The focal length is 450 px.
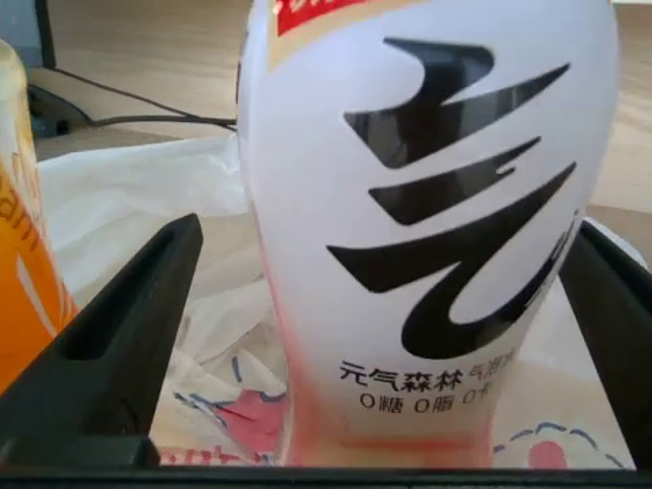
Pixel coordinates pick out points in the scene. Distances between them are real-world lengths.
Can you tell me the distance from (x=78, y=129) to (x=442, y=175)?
596 millimetres

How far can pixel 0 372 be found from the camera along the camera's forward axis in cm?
10.3

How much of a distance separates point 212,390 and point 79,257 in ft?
0.295

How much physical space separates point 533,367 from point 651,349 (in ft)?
0.292

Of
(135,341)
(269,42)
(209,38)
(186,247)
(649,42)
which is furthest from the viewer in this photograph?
(209,38)

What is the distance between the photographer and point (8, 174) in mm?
93

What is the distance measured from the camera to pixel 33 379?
0.240 feet

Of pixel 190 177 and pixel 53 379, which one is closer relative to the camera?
pixel 53 379

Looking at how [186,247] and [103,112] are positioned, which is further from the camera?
[103,112]

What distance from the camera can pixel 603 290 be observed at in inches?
3.62

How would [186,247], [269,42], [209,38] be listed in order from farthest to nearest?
[209,38]
[186,247]
[269,42]

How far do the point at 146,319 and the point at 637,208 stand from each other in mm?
408

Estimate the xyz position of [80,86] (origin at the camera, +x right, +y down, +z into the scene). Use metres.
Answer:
(-0.285, -0.185, 0.540)

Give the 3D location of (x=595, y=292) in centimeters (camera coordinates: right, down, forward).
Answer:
(5.8, 1.0, 9.5)

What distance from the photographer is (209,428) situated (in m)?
0.190

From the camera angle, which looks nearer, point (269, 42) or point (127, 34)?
point (269, 42)

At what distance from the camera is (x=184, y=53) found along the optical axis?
0.464m

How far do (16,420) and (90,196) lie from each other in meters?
0.177

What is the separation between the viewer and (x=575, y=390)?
14.7cm

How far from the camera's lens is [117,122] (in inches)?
21.48

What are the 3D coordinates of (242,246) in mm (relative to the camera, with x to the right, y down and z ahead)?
(-43, 1, 241)

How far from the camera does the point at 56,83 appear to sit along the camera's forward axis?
0.545m
